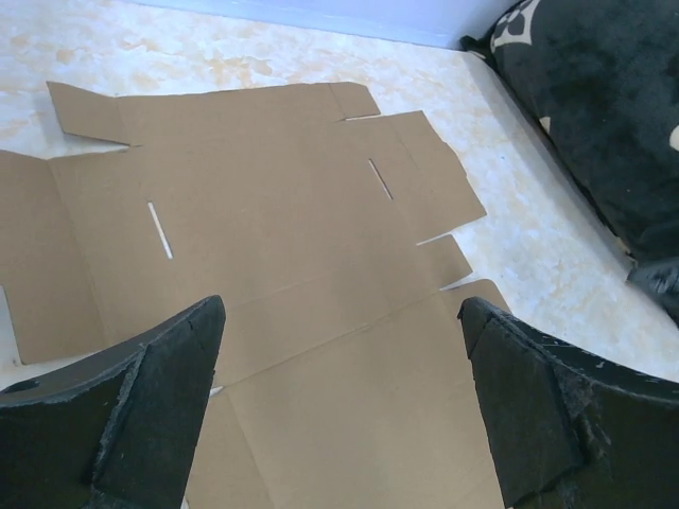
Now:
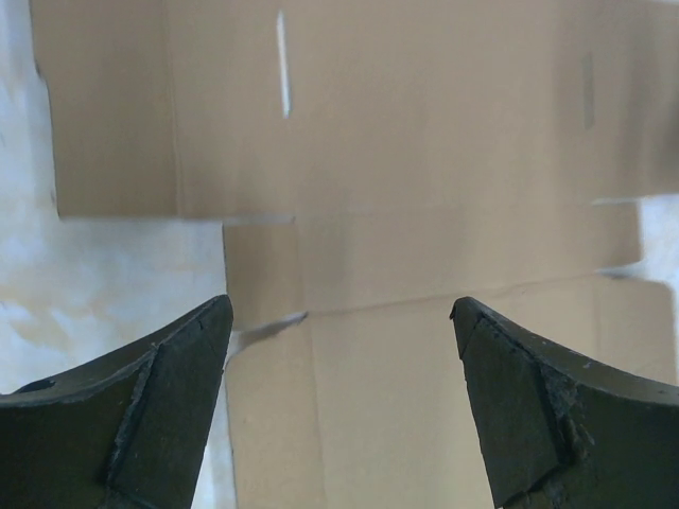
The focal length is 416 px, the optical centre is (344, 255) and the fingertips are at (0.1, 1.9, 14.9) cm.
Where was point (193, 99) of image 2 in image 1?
[103, 267]
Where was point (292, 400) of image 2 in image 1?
[229, 453]
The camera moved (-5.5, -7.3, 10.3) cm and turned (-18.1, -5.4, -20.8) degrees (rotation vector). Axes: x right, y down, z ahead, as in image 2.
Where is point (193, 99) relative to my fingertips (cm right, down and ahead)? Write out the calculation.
Same point in image 1: (103, 267)
Lens distortion: small
With the camera's turn undone = (103, 267) rotated by (18.1, 5.4, 20.8) degrees = (172, 54)
Shift in y = 54 − 99 = -45 px
Pixels from centre = 54 − 255 = -201 px
Depth = (focal length × move down − pixels from centre × move ahead) ÷ shift = (416 × (-7.3) − (-201) × 10.3) ÷ (-45) = (-3036.8 − (-2070.3)) ÷ (-45) = -966.5 ÷ (-45) = 21.5 cm
Right of the camera = (x − centre x) × depth ÷ focal length = (193 − 344) × 21.5 ÷ 416 = -7.8 cm
Down from the camera = (y − centre y) × depth ÷ focal length = (99 − 255) × 21.5 ÷ 416 = -8.1 cm
From the fingertips = (right, down, depth) − fingertips = (-7.8, -8.1, 21.5) − (0.1, 1.9, 14.9) = (-7.9, -10.0, 6.6) cm
Would closing now pinch that exact spot? no
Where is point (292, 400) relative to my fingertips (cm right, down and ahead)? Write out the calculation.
Same point in image 1: (229, 453)
Lens distortion: small
With the camera's turn undone = (229, 453) rotated by (18.1, 5.4, 20.8) degrees = (243, 268)
Shift in y = 268 − 400 = -132 px
Pixels from centre = 268 − 255 = 13 px
Depth = (focal length × move down − pixels from centre × move ahead) ÷ shift = (416 × (-7.3) − 13 × 10.3) ÷ (-132) = (-3036.8 − 133.9) ÷ (-132) = -3170.7 ÷ (-132) = 24.0 cm
Right of the camera = (x − centre x) × depth ÷ focal length = (292 − 344) × 24.0 ÷ 416 = -3.0 cm
Down from the camera = (y − centre y) × depth ÷ focal length = (400 − 255) × 24.0 ÷ 416 = 8.4 cm
From the fingertips = (right, down, depth) − fingertips = (-3.0, 8.4, 24.0) − (0.1, 1.9, 14.9) = (-3.1, 6.5, 9.1) cm
Would closing now pinch that exact spot? no
